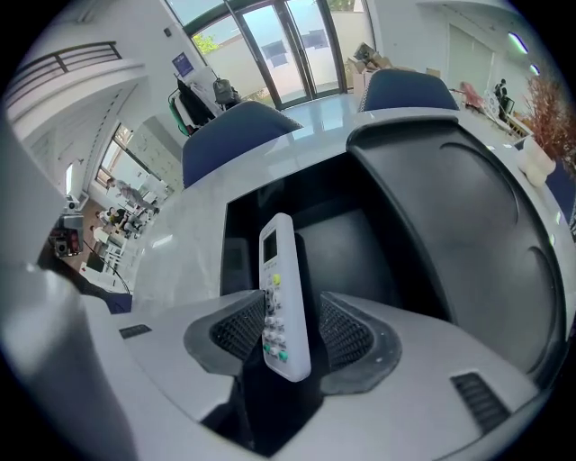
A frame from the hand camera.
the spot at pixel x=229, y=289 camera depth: 95 mm
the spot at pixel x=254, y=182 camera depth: 223 mm
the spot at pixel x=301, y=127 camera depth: 346 mm
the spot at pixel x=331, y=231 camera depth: 131 mm
